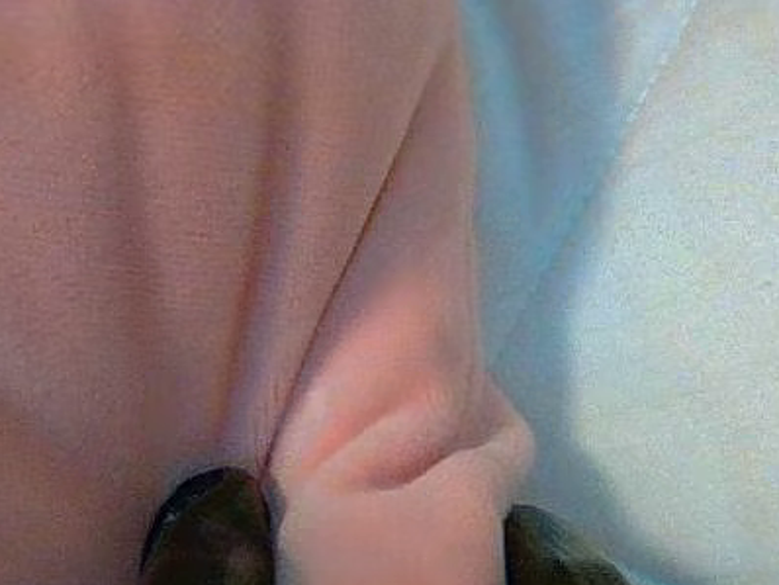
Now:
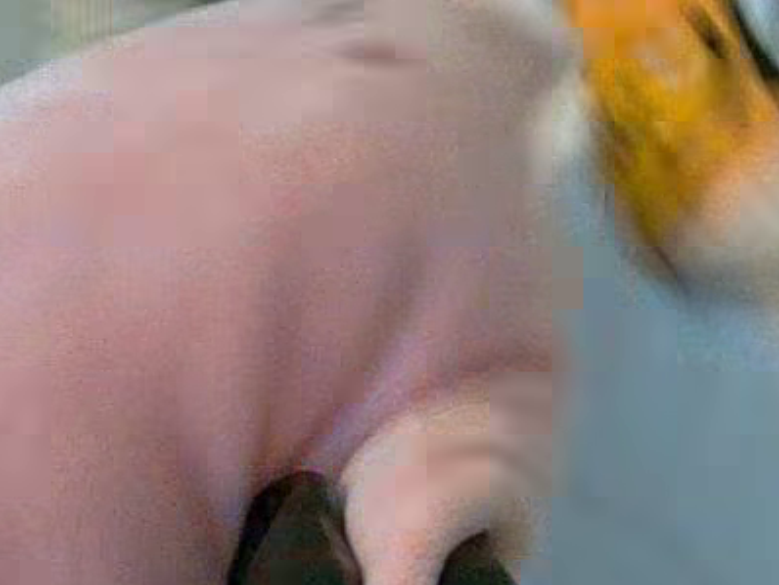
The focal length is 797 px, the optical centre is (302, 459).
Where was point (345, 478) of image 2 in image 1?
moved
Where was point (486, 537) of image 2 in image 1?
on the gripper
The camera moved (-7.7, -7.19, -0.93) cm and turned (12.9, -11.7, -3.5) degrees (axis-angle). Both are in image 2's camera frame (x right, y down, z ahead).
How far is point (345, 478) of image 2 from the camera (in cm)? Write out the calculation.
Same point in image 1: it moved, so can't triangulate
Depth ≈ 9.1 cm
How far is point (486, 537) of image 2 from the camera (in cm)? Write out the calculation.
Same point in image 1: it moves with the camera, so can't triangulate
Depth ≈ 8.0 cm
